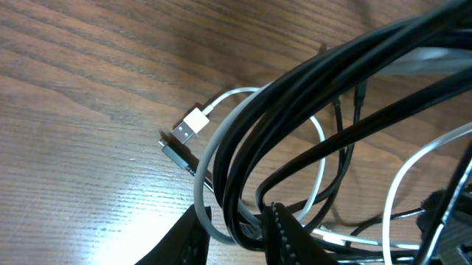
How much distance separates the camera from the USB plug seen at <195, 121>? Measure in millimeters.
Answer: 177
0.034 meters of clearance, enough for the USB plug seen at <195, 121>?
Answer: Yes
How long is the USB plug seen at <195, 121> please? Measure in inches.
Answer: 1.0
